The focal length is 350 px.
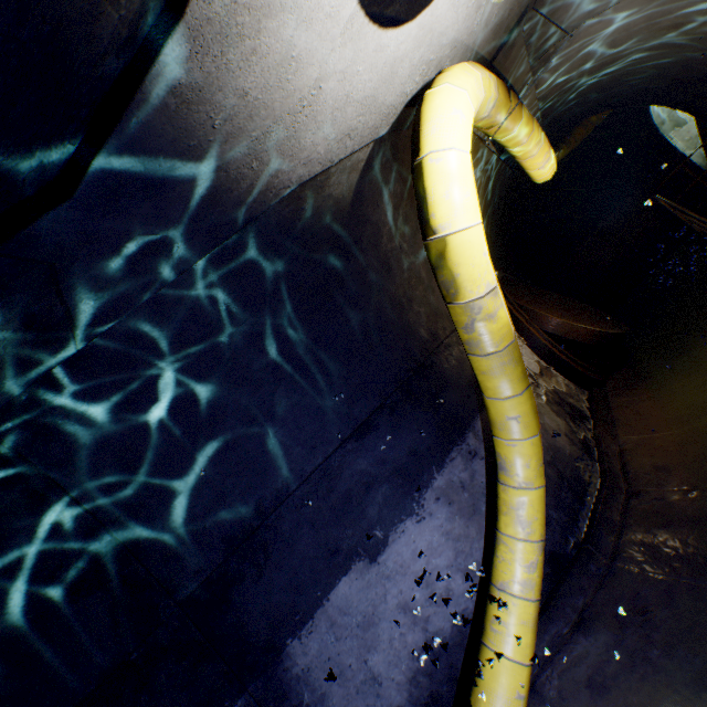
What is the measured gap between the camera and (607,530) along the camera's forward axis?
3.82 m

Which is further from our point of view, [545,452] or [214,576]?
[545,452]

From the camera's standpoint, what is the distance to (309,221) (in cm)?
296

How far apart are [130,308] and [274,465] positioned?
2.02 metres

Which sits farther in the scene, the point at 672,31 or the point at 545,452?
the point at 672,31

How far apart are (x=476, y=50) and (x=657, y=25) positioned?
3.55 meters

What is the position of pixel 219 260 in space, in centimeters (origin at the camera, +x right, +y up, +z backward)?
(-98, 68, -258)

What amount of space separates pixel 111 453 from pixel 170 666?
1.94 metres

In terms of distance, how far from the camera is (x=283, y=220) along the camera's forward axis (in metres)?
2.75

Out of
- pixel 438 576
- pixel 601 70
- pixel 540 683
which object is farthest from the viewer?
pixel 601 70

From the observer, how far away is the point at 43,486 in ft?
8.41

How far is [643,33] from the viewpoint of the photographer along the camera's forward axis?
181 inches

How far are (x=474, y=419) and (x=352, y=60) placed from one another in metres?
3.48

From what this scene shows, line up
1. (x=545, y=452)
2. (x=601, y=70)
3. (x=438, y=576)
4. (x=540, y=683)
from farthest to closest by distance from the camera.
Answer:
(x=601, y=70)
(x=545, y=452)
(x=540, y=683)
(x=438, y=576)

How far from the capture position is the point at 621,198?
11.5 m

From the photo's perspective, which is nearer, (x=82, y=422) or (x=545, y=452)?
(x=82, y=422)

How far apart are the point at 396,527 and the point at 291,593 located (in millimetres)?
1178

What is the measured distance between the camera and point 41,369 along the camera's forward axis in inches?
79.7

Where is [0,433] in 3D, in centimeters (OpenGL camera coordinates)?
(-221, -50, -221)

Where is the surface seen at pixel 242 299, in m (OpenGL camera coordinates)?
(-0.92, 0.44, -2.91)

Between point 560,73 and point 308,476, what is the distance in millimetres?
6408

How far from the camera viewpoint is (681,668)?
8.96 ft

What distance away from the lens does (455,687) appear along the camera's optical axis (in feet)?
10.9
